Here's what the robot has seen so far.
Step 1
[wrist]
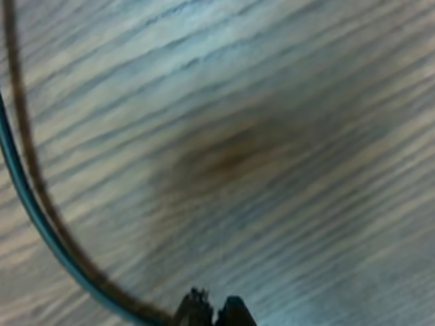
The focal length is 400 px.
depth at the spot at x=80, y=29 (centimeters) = 13.3
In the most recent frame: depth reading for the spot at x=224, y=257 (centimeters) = 14.3
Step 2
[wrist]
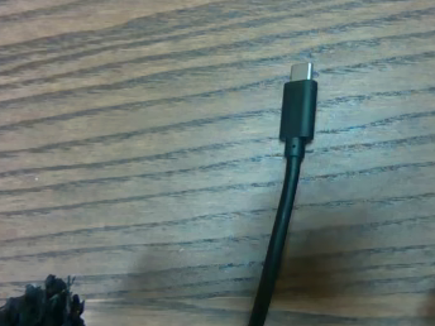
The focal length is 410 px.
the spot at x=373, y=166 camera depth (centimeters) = 13.1
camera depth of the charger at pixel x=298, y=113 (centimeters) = 13.5
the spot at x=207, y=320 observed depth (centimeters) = 13.6
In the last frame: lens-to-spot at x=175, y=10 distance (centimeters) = 15.4
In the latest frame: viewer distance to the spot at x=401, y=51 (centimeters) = 13.5
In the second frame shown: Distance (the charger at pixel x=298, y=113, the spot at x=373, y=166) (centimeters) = 3.1
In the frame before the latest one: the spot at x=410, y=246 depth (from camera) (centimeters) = 13.9
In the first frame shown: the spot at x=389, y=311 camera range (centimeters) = 14.4
